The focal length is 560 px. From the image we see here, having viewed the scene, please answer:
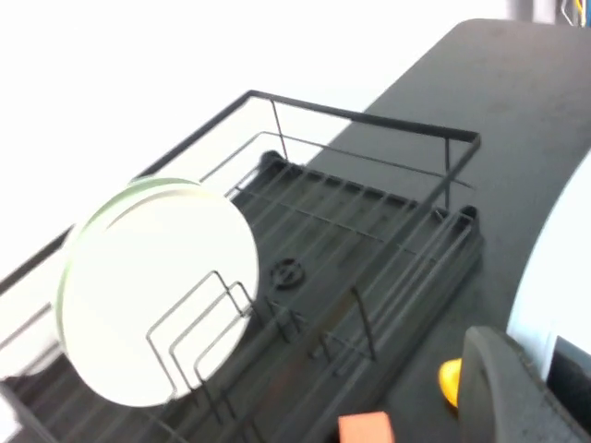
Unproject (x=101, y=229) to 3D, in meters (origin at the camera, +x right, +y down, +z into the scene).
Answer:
(-0.150, 0.000, 0.441)

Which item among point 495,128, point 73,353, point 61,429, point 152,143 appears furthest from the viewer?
point 495,128

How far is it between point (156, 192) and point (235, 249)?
115 millimetres

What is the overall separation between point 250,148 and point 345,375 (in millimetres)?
375

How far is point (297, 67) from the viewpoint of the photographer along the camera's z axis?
2.544ft

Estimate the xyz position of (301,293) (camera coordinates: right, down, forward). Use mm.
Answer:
(10, 70, 604)

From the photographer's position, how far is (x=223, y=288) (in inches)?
21.43

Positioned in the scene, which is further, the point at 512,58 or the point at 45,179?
the point at 512,58

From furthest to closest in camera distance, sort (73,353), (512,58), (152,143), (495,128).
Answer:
(512,58) > (495,128) > (152,143) > (73,353)

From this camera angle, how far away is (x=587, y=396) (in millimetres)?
86

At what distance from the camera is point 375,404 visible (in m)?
0.492

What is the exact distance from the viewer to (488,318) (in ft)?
1.742

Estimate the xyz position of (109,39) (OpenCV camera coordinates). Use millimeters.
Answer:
(-183, -191, 565)

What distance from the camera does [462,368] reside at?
0.114 metres

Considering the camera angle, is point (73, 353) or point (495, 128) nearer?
point (73, 353)

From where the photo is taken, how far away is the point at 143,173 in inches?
25.23

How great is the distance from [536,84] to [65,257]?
69.1 cm

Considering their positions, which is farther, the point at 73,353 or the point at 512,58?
the point at 512,58

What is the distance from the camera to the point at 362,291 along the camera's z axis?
58.9 centimetres

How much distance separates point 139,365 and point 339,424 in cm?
18.0

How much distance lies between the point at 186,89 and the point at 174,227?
0.226 meters

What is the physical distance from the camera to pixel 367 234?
2.121 feet

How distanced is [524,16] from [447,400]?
1030 mm
